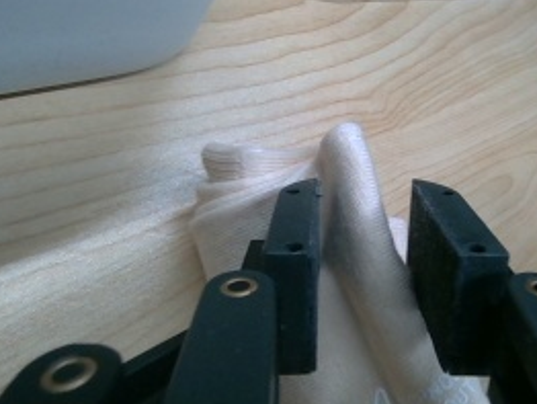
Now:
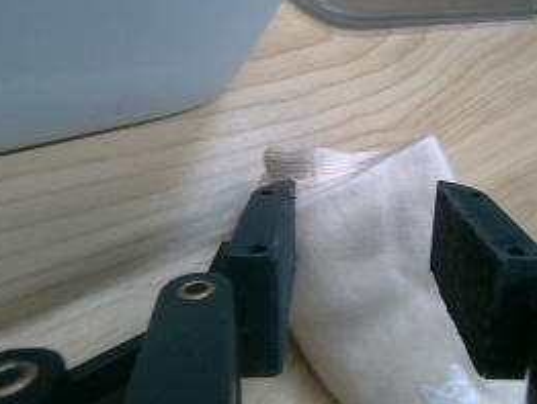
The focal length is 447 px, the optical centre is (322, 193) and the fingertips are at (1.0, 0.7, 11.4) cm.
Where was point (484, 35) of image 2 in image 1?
[470, 7]
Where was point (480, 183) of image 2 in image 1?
[456, 155]
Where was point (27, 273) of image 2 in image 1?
out of view
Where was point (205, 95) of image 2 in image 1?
[159, 55]
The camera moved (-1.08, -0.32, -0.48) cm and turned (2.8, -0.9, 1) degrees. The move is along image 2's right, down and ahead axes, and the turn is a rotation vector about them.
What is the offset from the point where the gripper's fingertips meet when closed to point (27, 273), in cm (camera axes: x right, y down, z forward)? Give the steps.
Same point in image 1: out of view, so can't triangulate
Estimated depth ≈ 10.2 cm
Right of the camera = (x - centre x) · depth / focal length = (27 - 322) · 10.2 / 447 = -6.7 cm
Down from the camera = (y - centre y) · depth / focal length = (273 - 193) · 10.2 / 447 = 1.8 cm
From the fingertips = (right, down, depth) - fingertips = (-6.7, 1.8, 10.2) - (1.0, 0.7, 11.4) = (-7.7, 1.1, -1.2) cm
Would closing now pinch that exact spot? no
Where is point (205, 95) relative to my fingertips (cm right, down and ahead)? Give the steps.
Same point in image 1: (159, 55)
Lens distortion: small
With the camera's turn undone = (159, 55) rotated by (-2.8, 0.9, -1) degrees = (167, 82)
Shift in x = 167 - 205 = -38 px
Pixels from centre = 167 - 322 = -155 px
Depth = (focal length · move right - pixels from centre · move ahead) / shift = (447 · (-1.08) - (-155) · (-0.48)) / (-38) = (-482.76 - 74.4) / (-38) = -557.16 / (-38) = 14.7 cm
Right of the camera = (x - centre x) · depth / focal length = (205 - 322) · 14.7 / 447 = -3.8 cm
Down from the camera = (y - centre y) · depth / focal length = (95 - 193) · 14.7 / 447 = -3.2 cm
From the fingertips = (right, down, depth) - fingertips = (-3.8, -3.2, 14.7) - (1.0, 0.7, 11.4) = (-4.8, -3.9, 3.3) cm
Would closing now pinch that exact spot? no
